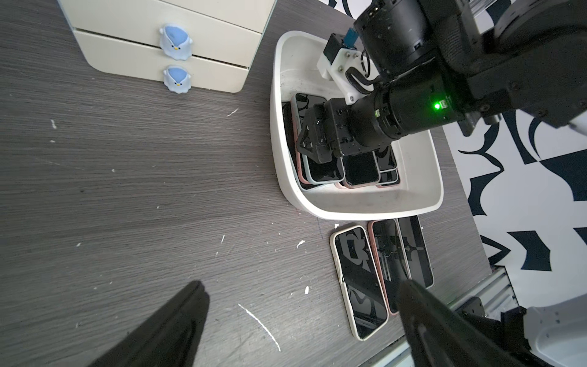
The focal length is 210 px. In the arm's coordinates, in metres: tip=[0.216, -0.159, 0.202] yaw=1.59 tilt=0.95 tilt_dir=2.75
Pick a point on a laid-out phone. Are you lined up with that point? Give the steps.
Laid-out phone: at (361, 288)
Going straight down, the gripper lands at: (222, 275)
Offset right in the image ≈ 0.217 m
Offset up in the image ≈ -0.022 m
Image right, in the arm's axes = (cos(yaw), sin(yaw)) = (cos(1.59), sin(1.59)) = (-0.019, 1.000)
Image up, in the arm's axes = (-sin(yaw), cos(yaw)) = (-1.000, -0.019)
Move = offset right × image right + offset up × image up = 0.217 × (-0.019, 1.000) + (-0.022) × (-1.000, -0.019) = (0.018, 0.217) m
New position = tip + move = (0.216, -0.159) + (0.018, 0.217) = (0.234, 0.058) m
Length of the move = √(0.018² + 0.217²) = 0.218 m
Lined up (within 0.02 m)? 0.218 ≥ 0.02, so no
